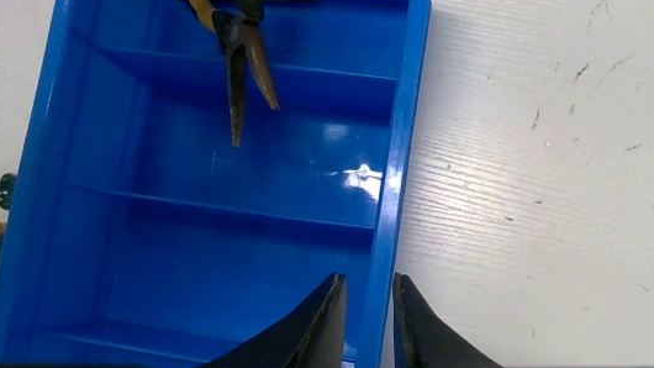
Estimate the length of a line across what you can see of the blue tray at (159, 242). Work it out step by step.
True size ≈ 19.8 cm
Edges: (20, 171), (398, 225)
Apparent size = √((398 - 20)² + (225 - 171)²) = 382 px
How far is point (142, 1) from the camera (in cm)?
31.2
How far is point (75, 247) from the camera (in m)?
0.282
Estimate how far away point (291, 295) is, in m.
0.313
